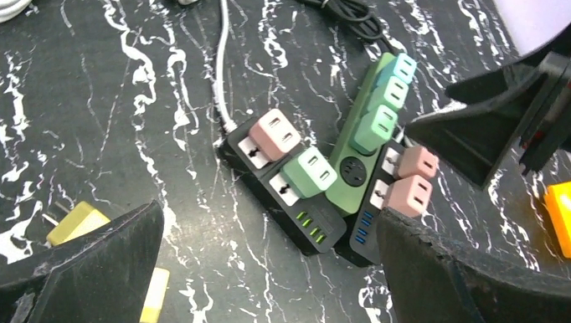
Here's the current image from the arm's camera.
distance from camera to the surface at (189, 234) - 0.347 m.
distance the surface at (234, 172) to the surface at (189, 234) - 0.081 m.
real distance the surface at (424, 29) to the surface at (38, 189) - 0.598 m.
